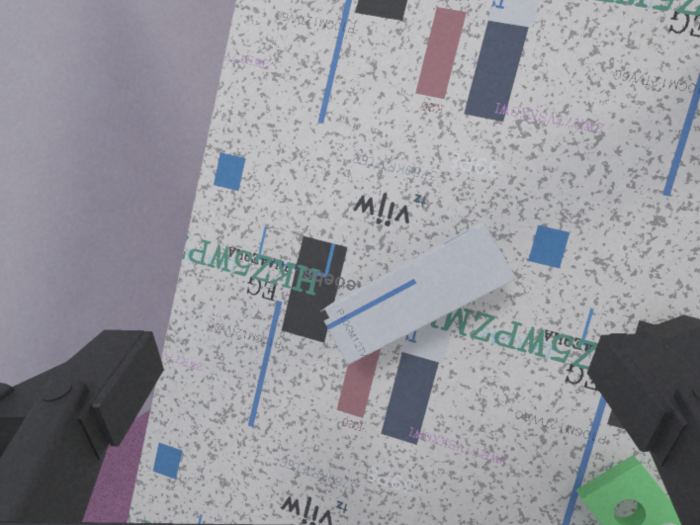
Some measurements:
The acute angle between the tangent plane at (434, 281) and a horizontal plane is 0°.
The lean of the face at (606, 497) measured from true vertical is 90°.
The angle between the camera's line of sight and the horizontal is 80°.
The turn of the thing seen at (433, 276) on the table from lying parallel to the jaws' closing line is 29°.
